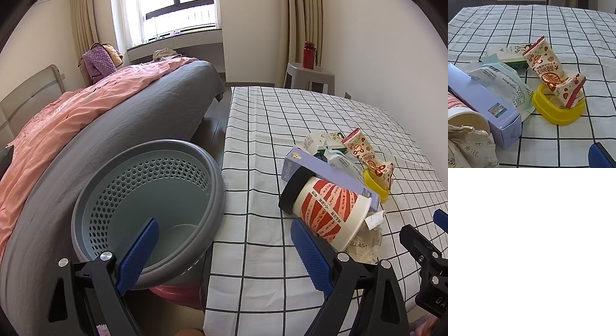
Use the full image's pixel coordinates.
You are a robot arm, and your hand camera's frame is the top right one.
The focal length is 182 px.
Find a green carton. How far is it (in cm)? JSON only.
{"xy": [507, 54], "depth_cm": 30.6}
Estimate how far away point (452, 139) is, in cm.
15.4
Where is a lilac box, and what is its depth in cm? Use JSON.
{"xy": [480, 99], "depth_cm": 21.1}
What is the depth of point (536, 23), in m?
0.468
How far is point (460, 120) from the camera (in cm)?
16.1
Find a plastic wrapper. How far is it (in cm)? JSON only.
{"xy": [507, 84], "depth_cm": 23.8}
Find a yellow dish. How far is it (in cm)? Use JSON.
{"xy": [554, 107], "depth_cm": 22.7}
